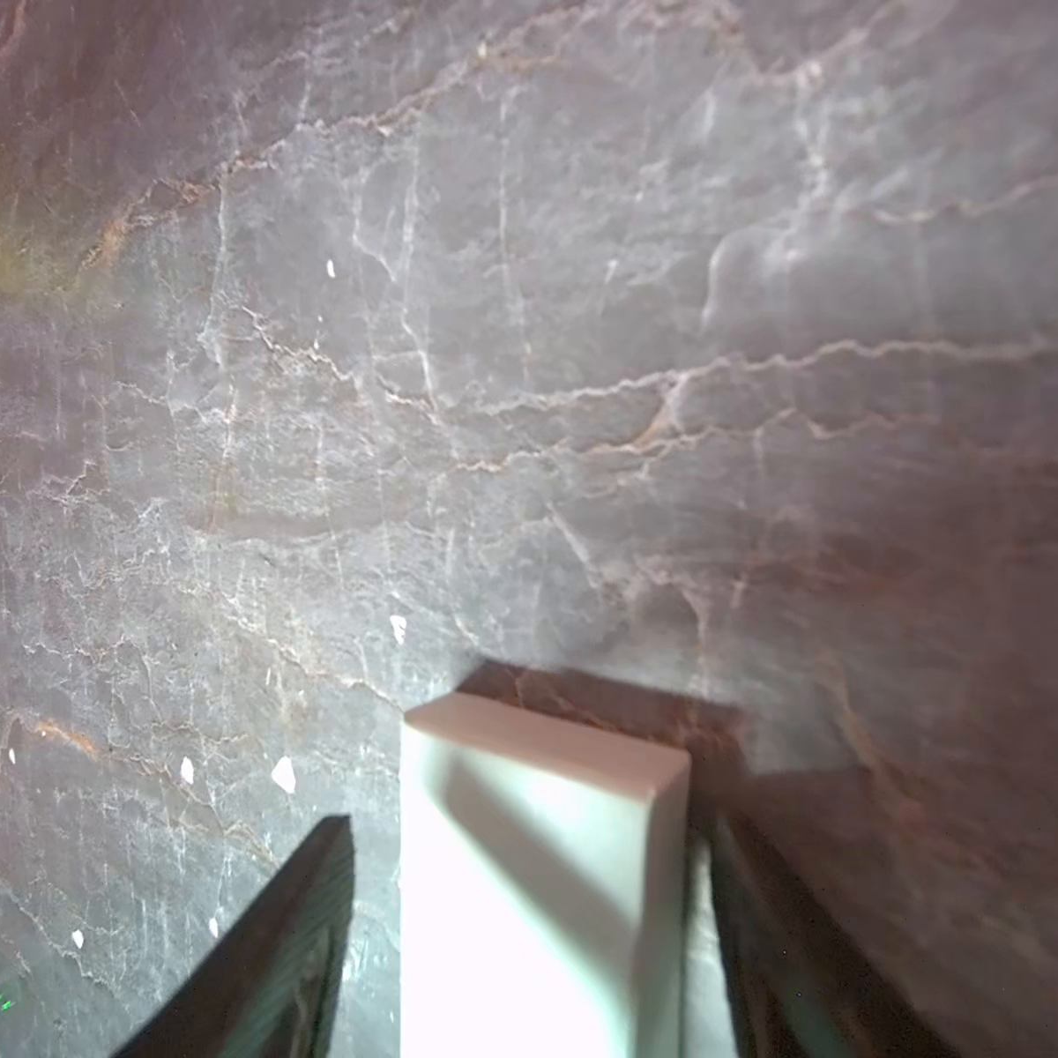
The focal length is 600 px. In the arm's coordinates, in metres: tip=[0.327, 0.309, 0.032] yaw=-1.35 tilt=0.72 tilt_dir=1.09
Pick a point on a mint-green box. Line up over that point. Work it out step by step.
Mint-green box: at (530, 926)
Where the gripper would land: (525, 855)
Gap right in the image ≈ 0.001 m
Gap up in the image ≈ -0.010 m
Image right, in the arm's axes = (cos(yaw), sin(yaw)) = (cos(-1.35), sin(-1.35)) = (0.219, -0.976)
Image up, in the arm's axes = (-sin(yaw), cos(yaw)) = (0.976, 0.219)
Move = gap right · image right + gap up · image up = 0.001 · (0.219, -0.976) + (-0.010) · (0.976, 0.219) = (-0.010, -0.003) m
New position = tip + move = (0.327, 0.309) + (-0.010, -0.003) = (0.317, 0.306) m
Length of the move = √((-0.010)² + (-0.003)²) = 0.010 m
Lined up to begin with (within 0.02 m)? 0.010 < 0.02, so yes
